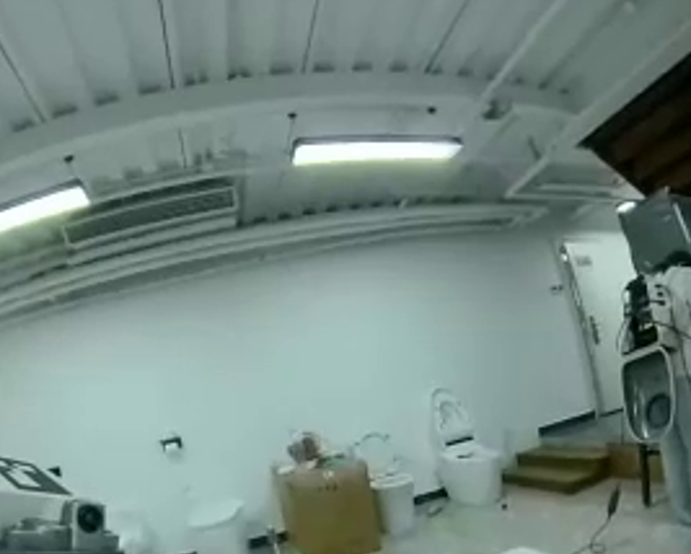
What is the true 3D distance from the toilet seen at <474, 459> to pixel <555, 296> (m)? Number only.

2.29

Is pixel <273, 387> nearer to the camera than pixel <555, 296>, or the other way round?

pixel <273, 387>

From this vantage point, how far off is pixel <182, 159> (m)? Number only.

2.71

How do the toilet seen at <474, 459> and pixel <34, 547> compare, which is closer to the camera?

pixel <34, 547>

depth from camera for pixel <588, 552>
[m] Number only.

1.69

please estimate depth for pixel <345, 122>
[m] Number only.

2.94

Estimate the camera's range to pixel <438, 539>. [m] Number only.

2.27

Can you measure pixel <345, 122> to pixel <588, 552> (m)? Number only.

3.07

